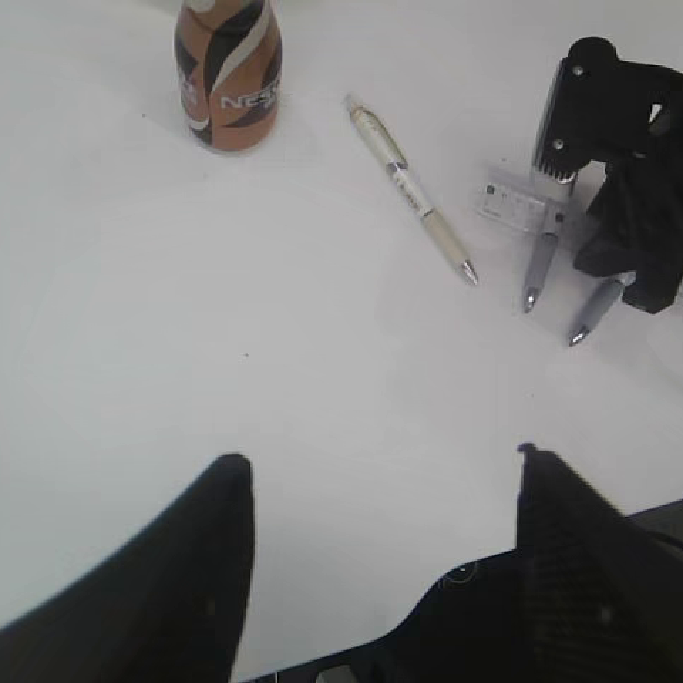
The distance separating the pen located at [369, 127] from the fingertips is 0.370 m.
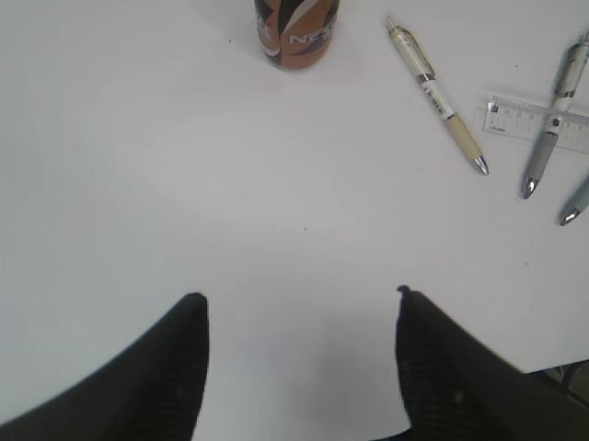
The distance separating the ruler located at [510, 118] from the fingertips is 0.318 m.
